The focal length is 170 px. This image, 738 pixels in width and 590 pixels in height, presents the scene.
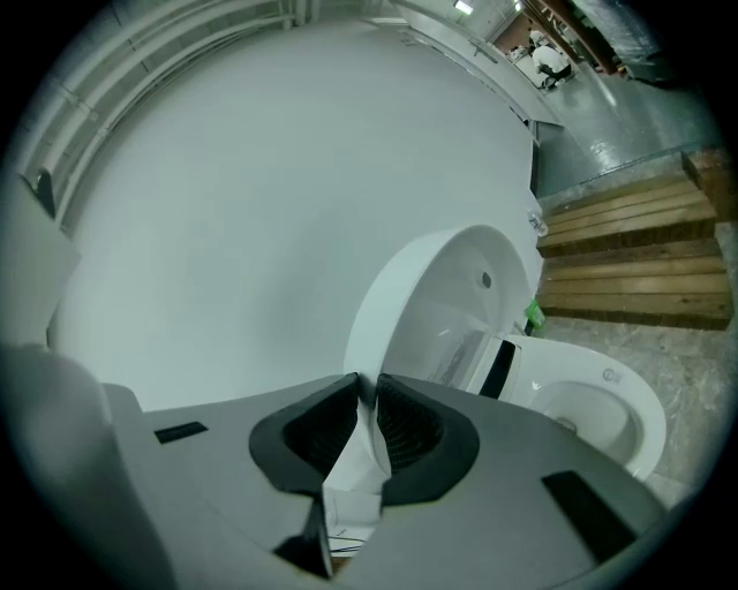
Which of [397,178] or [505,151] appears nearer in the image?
[397,178]

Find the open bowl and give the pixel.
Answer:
(600, 415)

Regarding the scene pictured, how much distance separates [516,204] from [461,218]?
1.565 ft

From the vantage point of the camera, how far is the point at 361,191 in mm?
525

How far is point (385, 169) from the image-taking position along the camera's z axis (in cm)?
54.6

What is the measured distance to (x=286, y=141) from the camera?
46.0 centimetres

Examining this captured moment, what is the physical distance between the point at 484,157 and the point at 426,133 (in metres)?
0.37

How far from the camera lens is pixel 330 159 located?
499mm

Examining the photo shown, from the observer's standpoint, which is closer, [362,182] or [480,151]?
[362,182]

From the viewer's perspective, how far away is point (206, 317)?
1.337 feet

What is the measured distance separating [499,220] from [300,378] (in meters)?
1.04

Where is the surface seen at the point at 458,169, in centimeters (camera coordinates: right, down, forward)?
(39.7, -53.6, 62.7)

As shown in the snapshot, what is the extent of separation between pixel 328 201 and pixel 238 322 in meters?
0.45

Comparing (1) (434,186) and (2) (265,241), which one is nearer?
(2) (265,241)

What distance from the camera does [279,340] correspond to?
46.4 centimetres

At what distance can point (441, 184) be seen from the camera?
0.60 metres

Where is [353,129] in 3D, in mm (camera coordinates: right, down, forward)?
(-56, -612, 518)

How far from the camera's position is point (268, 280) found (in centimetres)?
45.7
